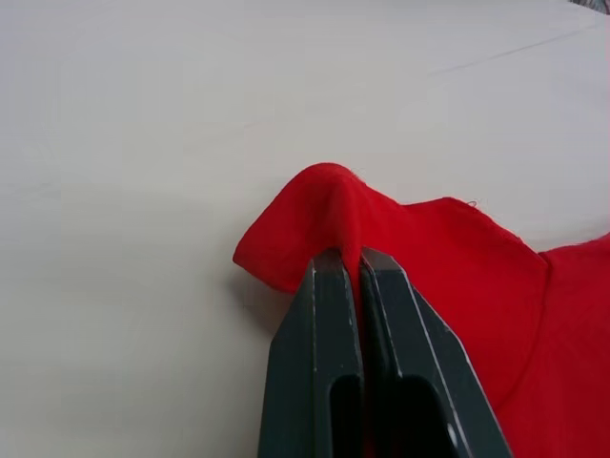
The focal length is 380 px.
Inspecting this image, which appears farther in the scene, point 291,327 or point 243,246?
point 243,246

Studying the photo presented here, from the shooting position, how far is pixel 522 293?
124mm

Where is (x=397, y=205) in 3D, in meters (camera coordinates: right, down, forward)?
(0.034, -0.008, 0.136)

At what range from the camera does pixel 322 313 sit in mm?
64

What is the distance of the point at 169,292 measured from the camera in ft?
0.376

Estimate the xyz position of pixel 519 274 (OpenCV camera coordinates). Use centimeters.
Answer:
(7.4, 1.6, 12.8)

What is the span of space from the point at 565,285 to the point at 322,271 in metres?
0.104

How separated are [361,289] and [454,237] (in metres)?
0.074

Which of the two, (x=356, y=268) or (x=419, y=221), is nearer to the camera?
(x=356, y=268)

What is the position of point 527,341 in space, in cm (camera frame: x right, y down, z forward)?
(6.7, 3.4, 11.1)

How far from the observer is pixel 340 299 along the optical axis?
67 mm

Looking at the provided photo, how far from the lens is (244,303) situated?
4.46 inches

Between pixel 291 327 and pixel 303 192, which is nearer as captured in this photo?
pixel 291 327

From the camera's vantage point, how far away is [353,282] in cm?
7.5

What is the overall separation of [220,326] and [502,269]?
0.315 ft

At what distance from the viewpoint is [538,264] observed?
132 mm

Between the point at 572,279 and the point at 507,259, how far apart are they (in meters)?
0.025

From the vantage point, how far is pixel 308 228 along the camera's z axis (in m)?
0.109

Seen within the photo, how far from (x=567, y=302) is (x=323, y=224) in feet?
0.291

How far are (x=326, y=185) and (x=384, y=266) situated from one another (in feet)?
0.130

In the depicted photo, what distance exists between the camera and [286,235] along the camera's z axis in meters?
0.111
